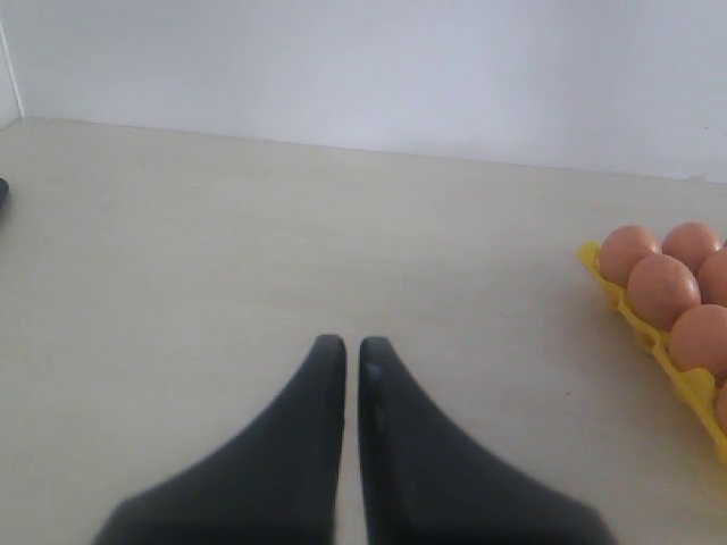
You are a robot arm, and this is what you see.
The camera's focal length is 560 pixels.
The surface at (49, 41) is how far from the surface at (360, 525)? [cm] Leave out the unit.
65.8
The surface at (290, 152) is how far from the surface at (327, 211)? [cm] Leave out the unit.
14.7
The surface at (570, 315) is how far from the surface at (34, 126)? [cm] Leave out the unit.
64.4
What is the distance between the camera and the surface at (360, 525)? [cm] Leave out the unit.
24.6
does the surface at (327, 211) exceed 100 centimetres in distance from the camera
No
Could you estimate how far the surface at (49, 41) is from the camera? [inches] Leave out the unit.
25.9
